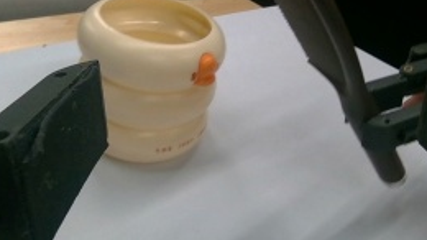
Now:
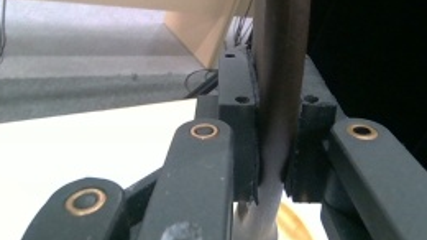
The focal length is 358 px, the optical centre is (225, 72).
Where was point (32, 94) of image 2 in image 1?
hidden
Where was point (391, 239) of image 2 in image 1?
on the gripper
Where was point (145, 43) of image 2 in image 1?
hidden
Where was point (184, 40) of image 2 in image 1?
out of view
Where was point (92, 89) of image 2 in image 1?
hidden
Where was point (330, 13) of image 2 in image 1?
out of view
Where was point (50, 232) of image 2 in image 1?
on the gripper
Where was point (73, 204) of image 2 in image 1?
on the gripper
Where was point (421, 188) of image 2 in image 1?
on the gripper
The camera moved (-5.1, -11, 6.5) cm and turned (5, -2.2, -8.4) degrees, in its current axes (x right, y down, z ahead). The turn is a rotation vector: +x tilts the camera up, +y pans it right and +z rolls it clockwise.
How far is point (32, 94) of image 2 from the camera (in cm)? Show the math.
Match in image 1: hidden, so can't triangulate
Depth ≈ 140.8 cm
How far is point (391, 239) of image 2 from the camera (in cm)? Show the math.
Match in image 1: it moves with the camera, so can't triangulate
Depth ≈ 5.2 cm
